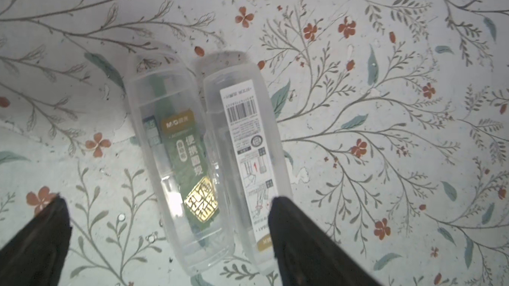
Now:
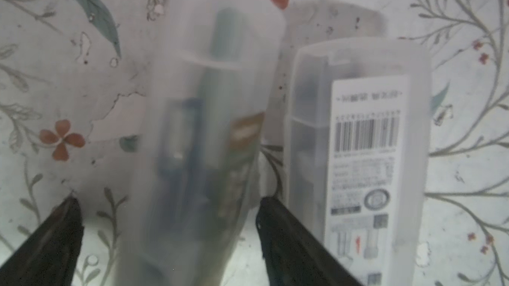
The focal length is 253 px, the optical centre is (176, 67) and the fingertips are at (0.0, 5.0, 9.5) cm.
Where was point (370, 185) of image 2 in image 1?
[251, 134]
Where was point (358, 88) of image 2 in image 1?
[231, 90]
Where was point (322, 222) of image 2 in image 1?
[235, 159]
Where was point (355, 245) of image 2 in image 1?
[254, 167]
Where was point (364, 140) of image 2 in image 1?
[242, 113]
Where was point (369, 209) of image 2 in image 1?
[254, 146]
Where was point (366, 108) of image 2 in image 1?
[237, 98]
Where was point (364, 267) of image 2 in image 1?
[262, 178]
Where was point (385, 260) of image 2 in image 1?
[270, 172]
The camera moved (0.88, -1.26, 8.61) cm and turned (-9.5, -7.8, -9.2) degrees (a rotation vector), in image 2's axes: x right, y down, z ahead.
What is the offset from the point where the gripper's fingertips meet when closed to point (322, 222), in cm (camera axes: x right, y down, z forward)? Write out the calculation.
Match in image 1: (235, 159)
Lens distortion: small
With the camera's turn undone = (235, 159) rotated by (9.5, 7.8, 9.2) degrees = (257, 127)
Disparity in y = 127 - 222 = -95 px
Pixels from centre = 127 - 67 = 60 px
Depth = (focal length * move down - pixels from centre * move ahead) / disparity = (253 * (-1.26) - 60 * 8.61) / (-95) = (-318.78 - 516.6) / (-95) = -835.38 / (-95) = 8.8 cm
Right of the camera: about 5.1 cm
Down from the camera: about 5.1 cm
From the fingertips = (right, down, depth) - fingertips = (5.1, 5.1, 8.8) - (0.0, 5.0, 9.5) = (5.1, 0.1, -0.7) cm
Would the fingertips close on that exact spot? no
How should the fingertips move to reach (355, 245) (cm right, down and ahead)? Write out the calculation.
Match in image 1: (254, 167)
Lens distortion: small
With the camera's turn undone = (254, 167) rotated by (9.5, 7.8, 9.2) degrees = (274, 138)
Disparity in y = 138 - 245 = -107 px
Pixels from centre = 138 - 67 = 71 px
Depth = (focal length * move down - pixels from centre * move ahead) / disparity = (253 * (-1.26) - 71 * 8.61) / (-107) = (-318.78 - 611.31) / (-107) = -930.09 / (-107) = 8.7 cm
Right of the camera: about 6.2 cm
Down from the camera: about 5.8 cm
From the fingertips = (right, down, depth) - fingertips = (6.2, 5.8, 8.7) - (0.0, 5.0, 9.5) = (6.2, 0.8, -0.8) cm
Would the fingertips close on that exact spot? no
